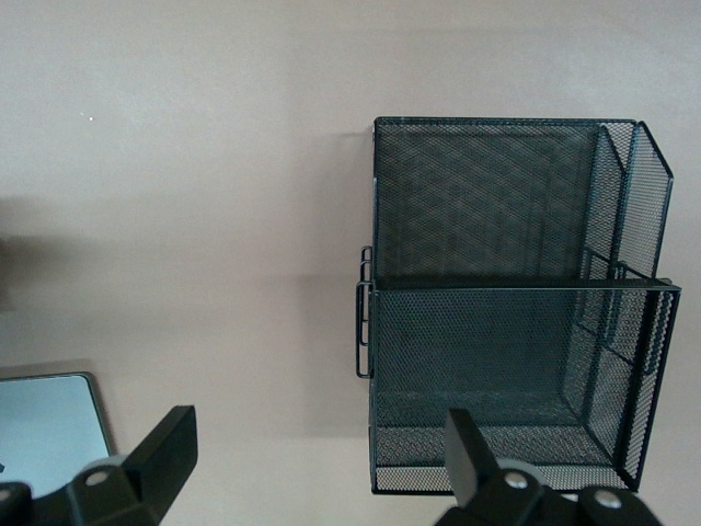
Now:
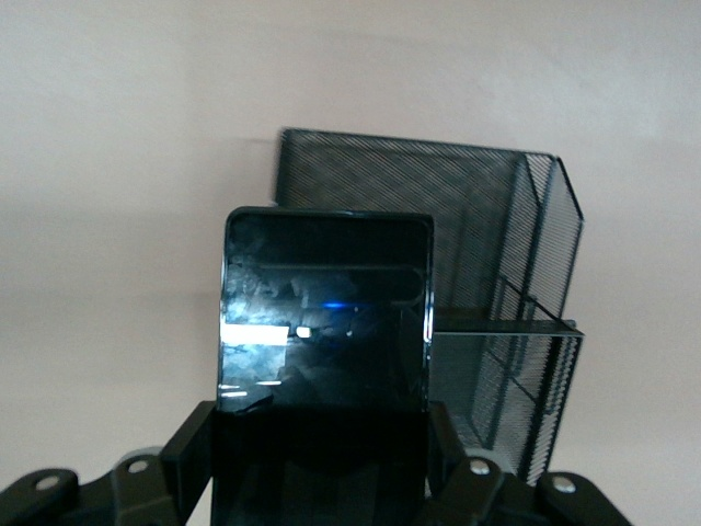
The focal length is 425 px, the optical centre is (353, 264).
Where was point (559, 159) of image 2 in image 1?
[642, 122]
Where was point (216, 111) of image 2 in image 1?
[314, 111]
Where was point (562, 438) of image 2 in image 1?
[663, 417]
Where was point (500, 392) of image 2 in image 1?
[591, 365]
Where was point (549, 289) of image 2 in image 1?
[639, 253]
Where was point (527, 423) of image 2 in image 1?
[624, 387]
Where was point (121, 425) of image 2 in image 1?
[237, 397]
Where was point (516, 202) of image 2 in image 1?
[598, 172]
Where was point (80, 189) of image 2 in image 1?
[203, 188]
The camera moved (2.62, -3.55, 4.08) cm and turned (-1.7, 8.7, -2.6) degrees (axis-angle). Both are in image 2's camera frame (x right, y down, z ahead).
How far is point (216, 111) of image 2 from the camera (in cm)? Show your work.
Same point in image 1: (314, 111)
Lens distortion: small
Without the rotation = (314, 111) rotated by (1.7, -8.7, 2.6) degrees = (254, 89)
Parallax in x = 254 − 216 = 38 px
Pixels from centre = 254 − 353 = -99 px
Depth = (focal length × move right − pixels from centre × move ahead) ÷ parallax = (425 × 2.62 − (-99) × 4.08) ÷ 38 = (1113.5 − (-403.92)) ÷ 38 = 1517.42 ÷ 38 = 39.9 cm
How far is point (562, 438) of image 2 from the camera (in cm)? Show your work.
Same point in image 1: (663, 417)
Lens distortion: small
Without the rotation = (663, 417) rotated by (1.7, -8.7, 2.6) degrees = (565, 401)
Parallax in y = 401 − 438 = -37 px
Pixels from centre = 401 − 264 = 137 px
Depth = (focal length × move down − pixels from centre × move ahead) ÷ parallax = (425 × (-3.55) − 137 × 4.08) ÷ (-37) = (-1508.75 − 558.96) ÷ (-37) = -2067.71 ÷ (-37) = 55.9 cm
